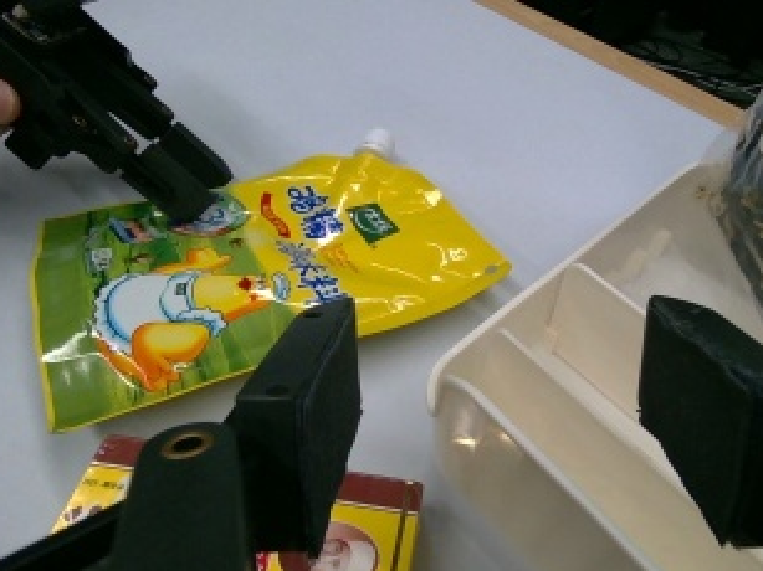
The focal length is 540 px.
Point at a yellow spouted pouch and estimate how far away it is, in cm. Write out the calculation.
Pixel: (167, 301)
Opposite edges: (39, 331), (447, 203)
Size in pixels = √((447 - 39)² + (331 - 203)²) = 428 px
Real size ≈ 20.1 cm
Distance = focal length · real size / size in pixels = 540 · 20.1 / 428 = 25.4 cm
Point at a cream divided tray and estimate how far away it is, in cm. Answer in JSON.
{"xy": [523, 366], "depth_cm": 19.8}
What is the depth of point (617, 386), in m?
0.24
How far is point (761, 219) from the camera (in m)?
0.23
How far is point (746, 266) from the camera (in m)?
0.24
